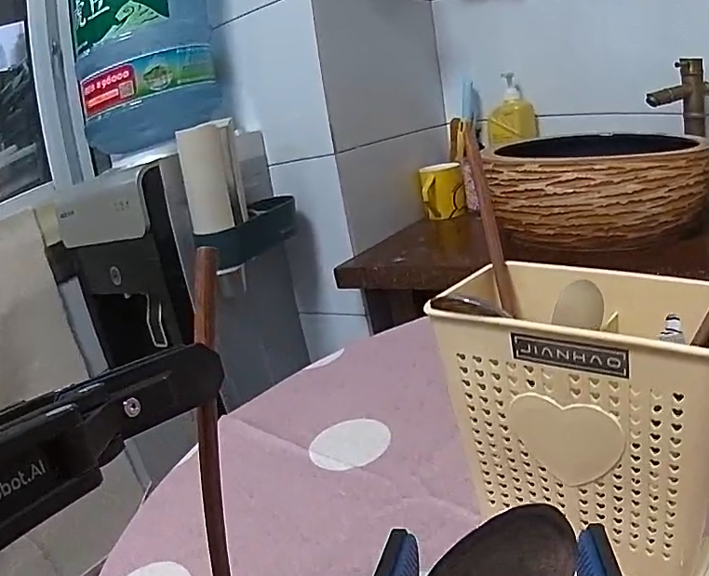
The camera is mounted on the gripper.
Q: How much distance separates the camera from the surface at (285, 292)? Tell me briefly.
A: About 111.2 cm.
Q: Could you estimate how far the surface at (241, 448) is from the camera? Tell me briefly.
A: 48.4 cm from the camera.
Q: At what distance from the camera does the surface at (514, 300) appear? Tell me briefly.
A: Close to 30.2 cm.
Q: What's the distance from my viewpoint to the surface at (536, 260)? Tell me briefly.
A: Looks like 78.1 cm.
Q: Guess how far the surface at (589, 454) is from the lens. Answer in a sentence.
A: The depth is 22.6 cm.
